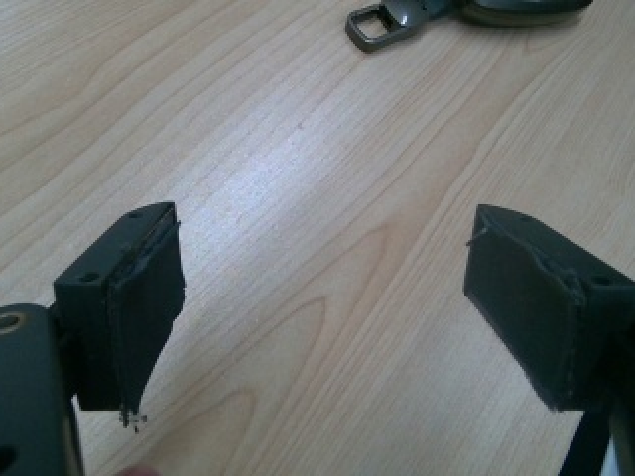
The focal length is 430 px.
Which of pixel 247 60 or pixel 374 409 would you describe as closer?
pixel 374 409

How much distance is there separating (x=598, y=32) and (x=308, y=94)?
186mm

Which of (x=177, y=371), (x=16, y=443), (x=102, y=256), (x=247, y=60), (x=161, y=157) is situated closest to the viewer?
(x=16, y=443)

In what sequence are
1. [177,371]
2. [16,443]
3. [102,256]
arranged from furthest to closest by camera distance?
[177,371], [102,256], [16,443]

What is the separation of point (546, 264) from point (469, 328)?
0.089 metres

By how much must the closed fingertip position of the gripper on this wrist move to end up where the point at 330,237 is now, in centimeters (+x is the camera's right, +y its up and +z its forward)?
(0.5, -0.4, 5.6)

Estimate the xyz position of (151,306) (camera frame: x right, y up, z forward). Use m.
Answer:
(-0.034, -0.014, 0.087)

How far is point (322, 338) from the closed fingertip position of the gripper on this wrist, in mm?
57

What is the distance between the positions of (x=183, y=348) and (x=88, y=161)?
2.99 inches

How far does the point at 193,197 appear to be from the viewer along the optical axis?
156 mm

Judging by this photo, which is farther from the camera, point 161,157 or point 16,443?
point 161,157

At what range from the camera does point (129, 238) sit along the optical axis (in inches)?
3.33

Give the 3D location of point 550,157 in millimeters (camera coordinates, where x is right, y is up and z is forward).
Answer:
(109, 38, 207)

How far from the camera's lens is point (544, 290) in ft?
0.264

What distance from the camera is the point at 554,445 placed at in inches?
6.13

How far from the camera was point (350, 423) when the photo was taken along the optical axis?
14.1 cm

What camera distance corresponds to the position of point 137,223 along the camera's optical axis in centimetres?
9.3

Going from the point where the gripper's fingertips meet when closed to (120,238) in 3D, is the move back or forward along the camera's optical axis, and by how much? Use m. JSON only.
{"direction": "back", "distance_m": 0.023}

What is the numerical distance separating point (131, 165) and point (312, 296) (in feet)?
0.267

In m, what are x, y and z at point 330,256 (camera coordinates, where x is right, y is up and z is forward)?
(0.005, -0.007, 0.161)

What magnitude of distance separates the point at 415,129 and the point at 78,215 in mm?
141

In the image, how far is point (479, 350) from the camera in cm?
16.2

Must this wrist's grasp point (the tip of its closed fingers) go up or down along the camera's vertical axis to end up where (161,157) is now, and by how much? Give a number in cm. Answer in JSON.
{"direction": "up", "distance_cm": 2.6}

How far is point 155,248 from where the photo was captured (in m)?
0.089

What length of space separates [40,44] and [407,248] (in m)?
0.165

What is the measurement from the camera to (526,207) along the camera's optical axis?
192 mm

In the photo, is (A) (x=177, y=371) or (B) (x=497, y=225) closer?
(B) (x=497, y=225)
